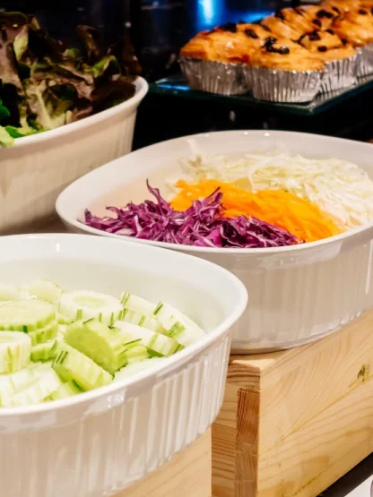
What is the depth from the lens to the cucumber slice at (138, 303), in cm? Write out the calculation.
Edge pixels: (119, 298), (154, 310)
True size across the line of sight ≈ 2.5 cm
Size in pixels = √((154 − 119)² + (310 − 298)²) = 37 px
Focal length ≈ 2110 px
Depth = focal length × true size ÷ size in pixels = 2110 × 2.5 ÷ 37 = 142.6 cm
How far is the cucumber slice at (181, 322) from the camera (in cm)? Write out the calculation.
Edge pixels: (155, 307), (198, 340)
True size across the line of sight ≈ 3.6 cm
Size in pixels = √((198 − 155)² + (340 − 307)²) = 54 px
Depth = focal length × true size ÷ size in pixels = 2110 × 3.6 ÷ 54 = 140.7 cm
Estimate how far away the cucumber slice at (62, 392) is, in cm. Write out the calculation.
Edge pixels: (49, 399), (80, 391)
True size across the line of sight ≈ 2.1 cm
Size in pixels = √((80 − 49)² + (399 − 391)²) = 32 px
Depth = focal length × true size ÷ size in pixels = 2110 × 2.1 ÷ 32 = 138.5 cm
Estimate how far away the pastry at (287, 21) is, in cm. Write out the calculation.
Edge pixels: (271, 34), (311, 13)
True size across the line of sight ≈ 4.4 cm
Size in pixels = √((311 − 271)² + (34 − 13)²) = 45 px
Depth = focal length × true size ÷ size in pixels = 2110 × 4.4 ÷ 45 = 206.3 cm
